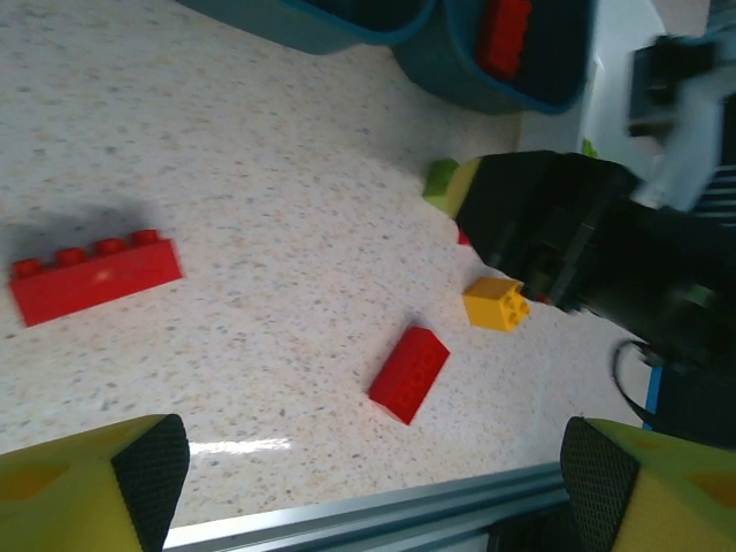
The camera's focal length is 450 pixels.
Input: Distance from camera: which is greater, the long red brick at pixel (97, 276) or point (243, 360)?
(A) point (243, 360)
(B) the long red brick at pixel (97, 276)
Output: (A)
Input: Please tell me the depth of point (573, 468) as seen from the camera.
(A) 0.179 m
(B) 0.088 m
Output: (B)
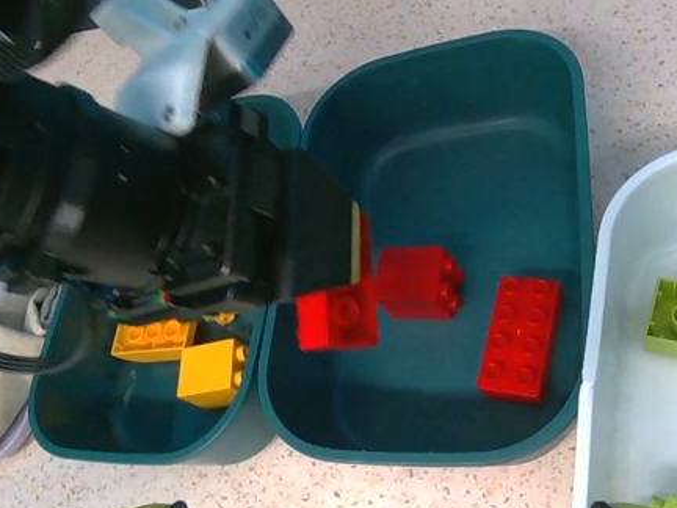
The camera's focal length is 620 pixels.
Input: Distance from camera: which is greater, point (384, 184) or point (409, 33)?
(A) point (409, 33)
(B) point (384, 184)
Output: (A)
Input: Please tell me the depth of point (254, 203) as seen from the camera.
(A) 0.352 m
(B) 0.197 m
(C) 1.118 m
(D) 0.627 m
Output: (B)
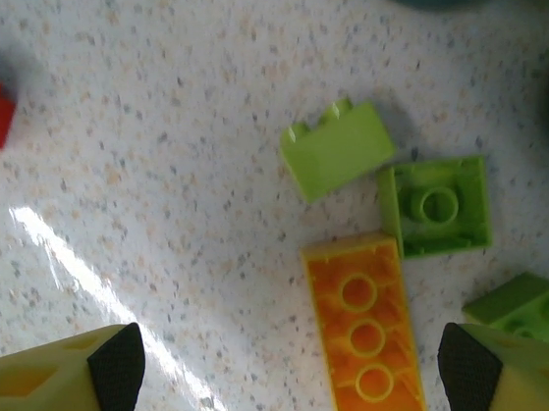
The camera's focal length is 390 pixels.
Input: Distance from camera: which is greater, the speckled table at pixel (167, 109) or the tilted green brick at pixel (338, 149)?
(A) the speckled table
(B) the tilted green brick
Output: (A)
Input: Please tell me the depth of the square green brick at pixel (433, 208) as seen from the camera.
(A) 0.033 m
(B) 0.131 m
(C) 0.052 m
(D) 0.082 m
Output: (B)
